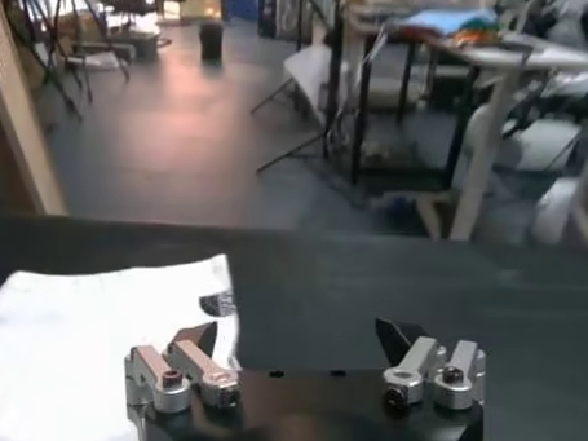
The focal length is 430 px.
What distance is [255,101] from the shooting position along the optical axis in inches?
135.86

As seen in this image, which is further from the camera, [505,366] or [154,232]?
[154,232]

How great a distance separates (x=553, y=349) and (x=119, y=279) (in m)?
0.332

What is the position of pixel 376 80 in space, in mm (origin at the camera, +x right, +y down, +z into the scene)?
(722, -1223, 3779)

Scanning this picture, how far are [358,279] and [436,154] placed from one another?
2.448 m

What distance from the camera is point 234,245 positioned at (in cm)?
39.1

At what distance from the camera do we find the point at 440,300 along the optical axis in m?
0.341

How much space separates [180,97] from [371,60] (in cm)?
212.9

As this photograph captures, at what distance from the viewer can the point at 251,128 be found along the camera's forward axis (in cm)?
292.9

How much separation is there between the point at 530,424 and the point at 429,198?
1909mm

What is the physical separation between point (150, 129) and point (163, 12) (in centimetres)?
366.3

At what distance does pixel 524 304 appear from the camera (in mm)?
342

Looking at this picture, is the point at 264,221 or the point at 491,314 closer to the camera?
the point at 491,314

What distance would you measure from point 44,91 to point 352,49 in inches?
97.95

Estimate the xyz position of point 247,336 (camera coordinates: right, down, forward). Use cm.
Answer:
(-3.3, 8.3, 30.1)

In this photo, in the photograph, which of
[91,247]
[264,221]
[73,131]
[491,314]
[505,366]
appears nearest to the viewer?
[505,366]

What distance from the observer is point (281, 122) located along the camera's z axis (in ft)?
10.001

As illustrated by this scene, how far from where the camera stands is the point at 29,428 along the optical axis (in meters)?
0.232

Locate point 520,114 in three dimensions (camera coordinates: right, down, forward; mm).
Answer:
(853, -400, 1637)

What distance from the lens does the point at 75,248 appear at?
37.5cm

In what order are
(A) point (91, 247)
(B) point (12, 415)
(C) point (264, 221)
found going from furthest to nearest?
1. (C) point (264, 221)
2. (A) point (91, 247)
3. (B) point (12, 415)

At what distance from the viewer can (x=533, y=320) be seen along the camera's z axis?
328 mm

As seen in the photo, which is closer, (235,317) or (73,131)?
(235,317)
